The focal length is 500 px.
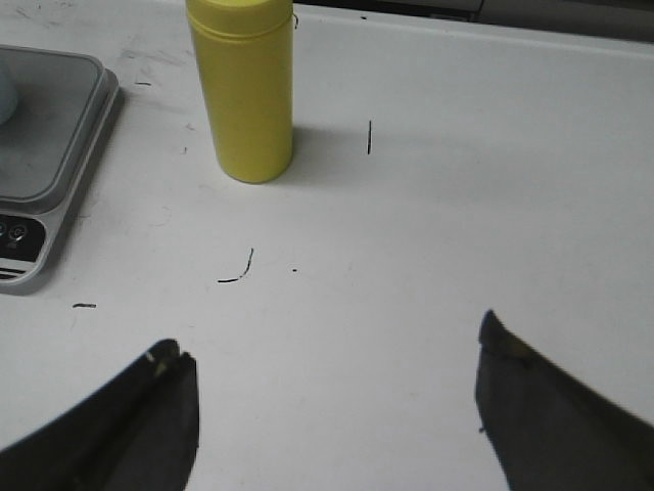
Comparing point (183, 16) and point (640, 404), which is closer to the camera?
point (640, 404)

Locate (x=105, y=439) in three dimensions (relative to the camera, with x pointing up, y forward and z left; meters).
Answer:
(-0.030, 0.075, 0.032)

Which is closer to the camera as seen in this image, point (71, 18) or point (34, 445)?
point (34, 445)

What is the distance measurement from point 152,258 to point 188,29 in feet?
0.83

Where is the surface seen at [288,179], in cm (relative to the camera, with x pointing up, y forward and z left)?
(4.5, 41.5, 2.9)

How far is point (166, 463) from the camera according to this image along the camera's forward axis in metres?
0.10

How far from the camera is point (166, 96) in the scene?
0.45 m

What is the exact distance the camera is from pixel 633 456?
0.07 meters

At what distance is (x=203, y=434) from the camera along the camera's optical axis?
0.32 metres

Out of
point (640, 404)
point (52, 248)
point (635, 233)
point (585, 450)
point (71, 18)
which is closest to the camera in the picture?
point (585, 450)

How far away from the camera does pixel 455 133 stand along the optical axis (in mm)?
453

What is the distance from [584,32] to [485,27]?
10.9 cm

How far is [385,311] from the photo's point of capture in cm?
36.3

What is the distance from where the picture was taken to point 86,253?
370mm

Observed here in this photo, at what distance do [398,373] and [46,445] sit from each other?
290 millimetres

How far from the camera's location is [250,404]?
0.33 m

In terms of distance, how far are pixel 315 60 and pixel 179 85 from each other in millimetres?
130
